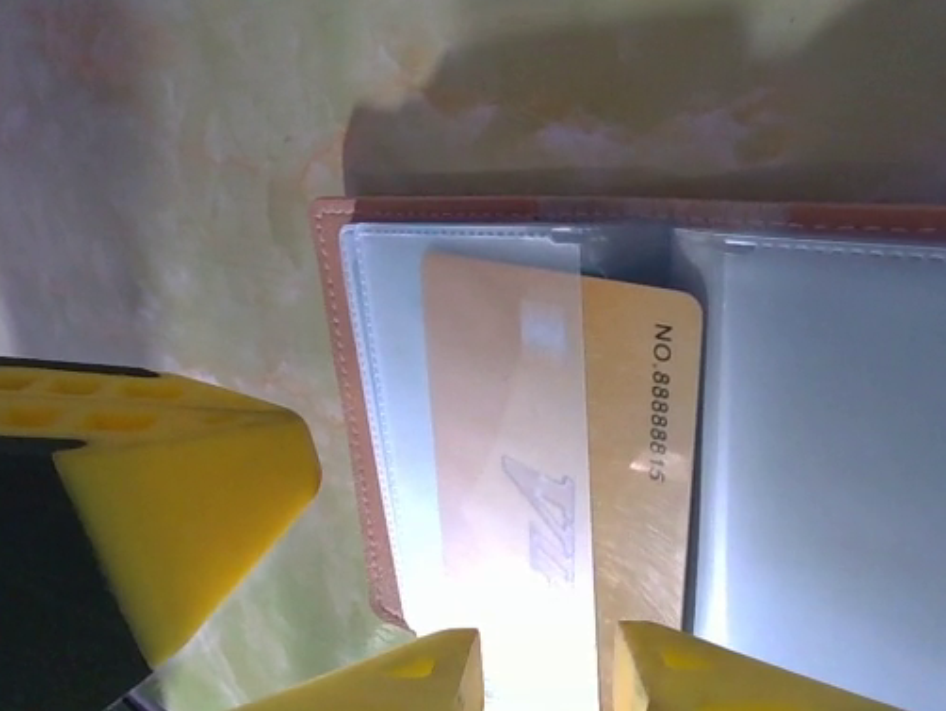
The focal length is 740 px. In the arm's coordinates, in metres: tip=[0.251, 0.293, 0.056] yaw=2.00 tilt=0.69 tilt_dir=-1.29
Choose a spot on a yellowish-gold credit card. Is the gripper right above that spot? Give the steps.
Yellowish-gold credit card: pixel (568, 466)
Spot straight below the gripper: (667, 554)
Error right in the picture ~ -0.018 m
Error up in the picture ~ 0.011 m
Picture right, in the arm's axes = (cos(yaw), sin(yaw)) = (cos(2.00), sin(2.00)) = (-0.416, 0.909)
Picture up, in the arm's axes = (-sin(yaw), cos(yaw)) = (-0.909, -0.416)
Move = error right * picture right + error up * picture up = -0.018 * (-0.416, 0.909) + 0.011 * (-0.909, -0.416) = (-0.003, -0.021) m
Target = tip + move = (0.251, 0.293) + (-0.003, -0.021) = (0.248, 0.272) m
Length of the move = sqrt((-0.003)**2 + (-0.021)**2) = 0.021 m
Lined up (within 0.02 m)? 0.021 >= 0.02, so no
